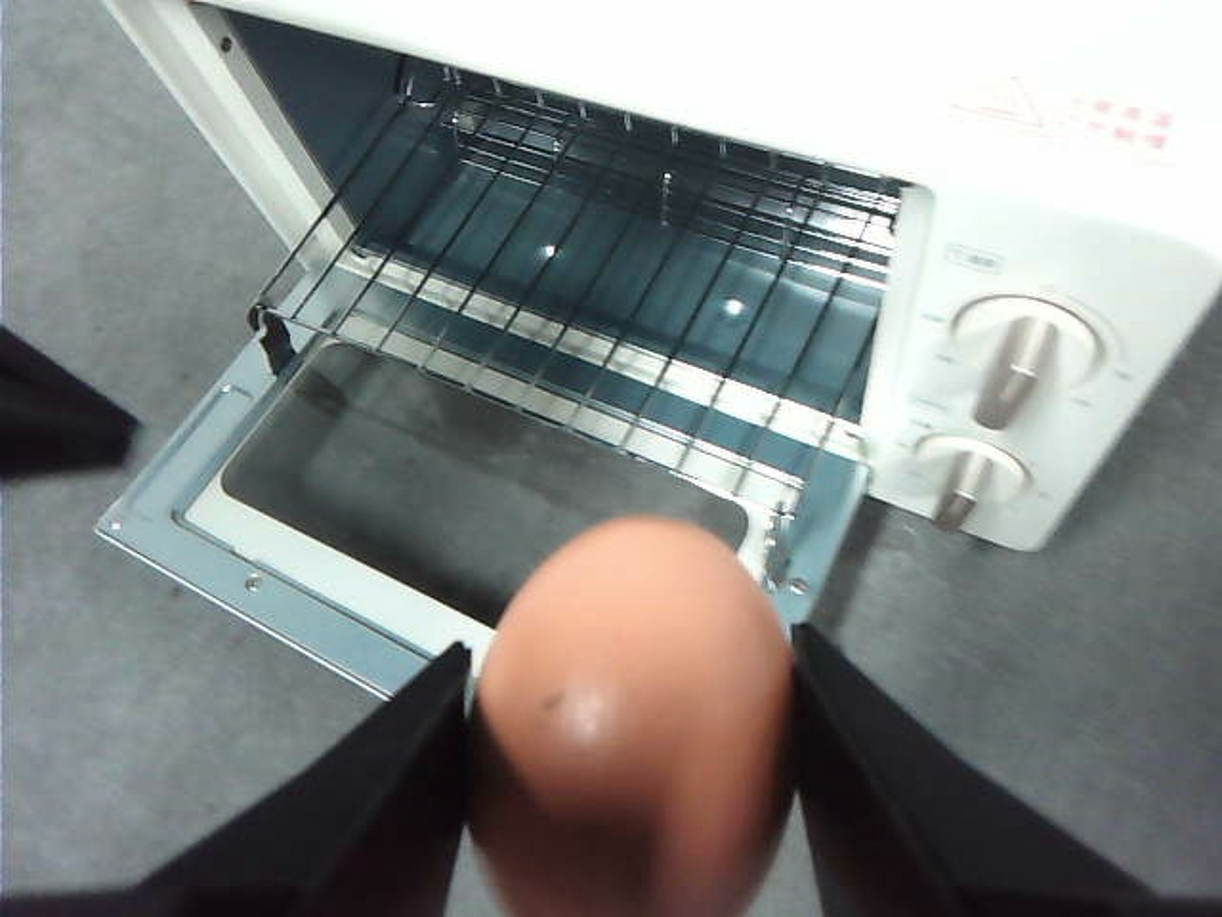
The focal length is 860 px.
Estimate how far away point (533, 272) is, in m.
0.44
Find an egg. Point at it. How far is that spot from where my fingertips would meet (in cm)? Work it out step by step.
Where the fingertips would meet: pixel (633, 662), depth ≈ 12.3 cm
Egg: pixel (634, 784), depth ≈ 9.0 cm
Ahead = object depth - fingertip depth = 9.0 - 12.3 = -3.3 cm
Right of the fingertips ≈ 0.0 cm
Down from the fingertips ≈ 0.5 cm
Straight-line distance = sqrt(ahead^2 + right^2 + down^2) = sqrt((-3.3)^2 + 0.0^2 + 0.5^2) = 3.3 cm
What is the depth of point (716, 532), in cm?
38.0
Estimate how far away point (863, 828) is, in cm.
8.4
